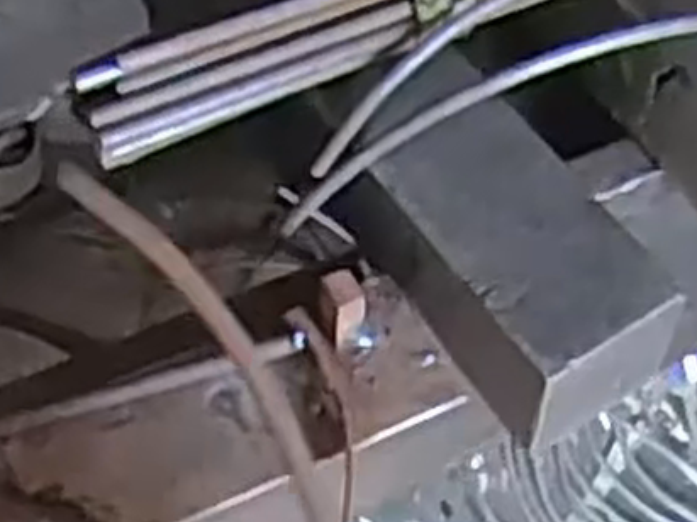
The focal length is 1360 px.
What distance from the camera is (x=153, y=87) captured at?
375 millimetres

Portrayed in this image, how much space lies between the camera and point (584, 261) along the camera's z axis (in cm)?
36.9

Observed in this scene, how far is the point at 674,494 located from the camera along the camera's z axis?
0.959m

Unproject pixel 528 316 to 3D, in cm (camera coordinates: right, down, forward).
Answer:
(4.9, 1.5, 36.2)

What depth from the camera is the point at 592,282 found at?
36.6 centimetres

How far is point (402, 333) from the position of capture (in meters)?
0.403

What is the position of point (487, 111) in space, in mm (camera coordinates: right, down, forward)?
(41, -44, 397)

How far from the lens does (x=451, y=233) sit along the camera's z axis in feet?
1.229

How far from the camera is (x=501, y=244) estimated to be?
0.372m

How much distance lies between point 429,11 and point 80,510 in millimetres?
171

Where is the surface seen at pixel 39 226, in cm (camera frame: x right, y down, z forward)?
(-34.9, -3.9, 156.7)

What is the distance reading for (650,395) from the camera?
99.4cm

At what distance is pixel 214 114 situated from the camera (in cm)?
38.4
